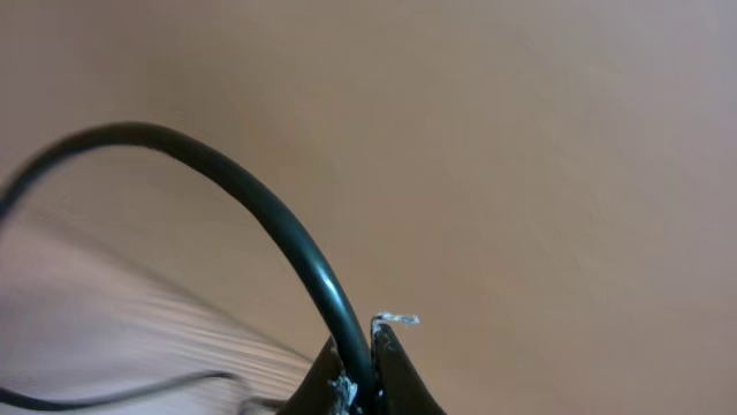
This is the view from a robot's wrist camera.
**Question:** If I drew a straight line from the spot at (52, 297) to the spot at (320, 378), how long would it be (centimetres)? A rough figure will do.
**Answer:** I'd say 36 cm.

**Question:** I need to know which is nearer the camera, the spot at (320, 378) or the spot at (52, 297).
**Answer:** The spot at (320, 378) is nearer the lens.

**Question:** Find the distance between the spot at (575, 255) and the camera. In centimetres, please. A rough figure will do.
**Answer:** 26 cm.

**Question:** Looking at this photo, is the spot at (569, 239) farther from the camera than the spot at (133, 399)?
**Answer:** No

